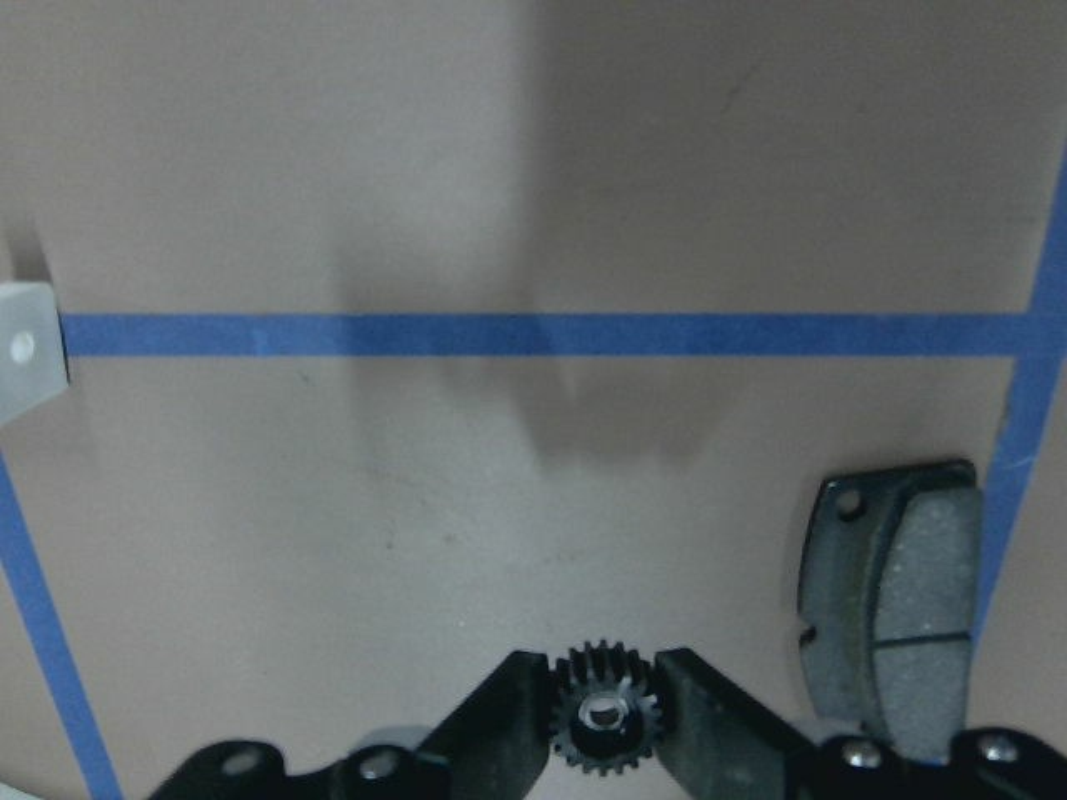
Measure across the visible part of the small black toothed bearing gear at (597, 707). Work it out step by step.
Actual span ≈ 1.8 cm
Endpoints: (556, 704), (659, 712)
Span in the image = √((659 - 556)² + (712 - 704)²) = 103 px
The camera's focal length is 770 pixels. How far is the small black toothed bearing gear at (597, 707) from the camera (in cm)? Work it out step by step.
Distance = focal length × actual span / span in the image = 770 × 1.8 / 103 = 13.5 cm
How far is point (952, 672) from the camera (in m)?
0.196
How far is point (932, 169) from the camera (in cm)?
15.4
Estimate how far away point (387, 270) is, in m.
0.164
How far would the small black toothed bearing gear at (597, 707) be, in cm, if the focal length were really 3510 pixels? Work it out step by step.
Distance = focal length × actual span / span in the image = 3510 × 1.8 / 103 = 61.3 cm
